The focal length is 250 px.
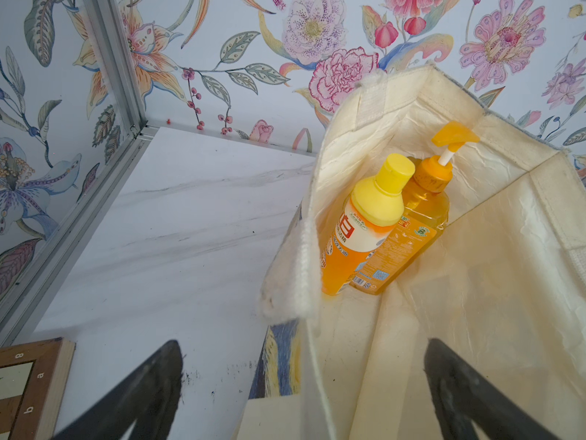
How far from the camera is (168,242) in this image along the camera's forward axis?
39.2cm

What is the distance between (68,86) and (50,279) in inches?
10.96

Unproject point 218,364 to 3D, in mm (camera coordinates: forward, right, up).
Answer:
(312, -91, -165)

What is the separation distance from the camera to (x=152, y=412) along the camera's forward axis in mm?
85

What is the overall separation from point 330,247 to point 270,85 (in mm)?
374

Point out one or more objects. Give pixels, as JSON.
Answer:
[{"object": "chessboard", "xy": [2, 380]}]

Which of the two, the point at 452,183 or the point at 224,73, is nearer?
the point at 452,183

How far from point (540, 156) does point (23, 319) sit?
1.885ft

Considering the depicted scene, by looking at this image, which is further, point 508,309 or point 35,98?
point 35,98

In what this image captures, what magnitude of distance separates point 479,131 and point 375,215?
0.123 metres

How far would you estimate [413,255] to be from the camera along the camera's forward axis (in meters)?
0.300

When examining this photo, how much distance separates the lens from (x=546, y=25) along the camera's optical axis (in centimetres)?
42.2

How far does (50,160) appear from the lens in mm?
394

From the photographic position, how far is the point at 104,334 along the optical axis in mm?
309

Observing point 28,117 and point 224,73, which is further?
point 224,73

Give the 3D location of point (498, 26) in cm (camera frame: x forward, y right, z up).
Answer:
(42.7, 37.9, 33.3)

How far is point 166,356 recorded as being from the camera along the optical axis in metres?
0.089

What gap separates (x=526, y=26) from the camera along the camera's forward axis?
1.395 ft
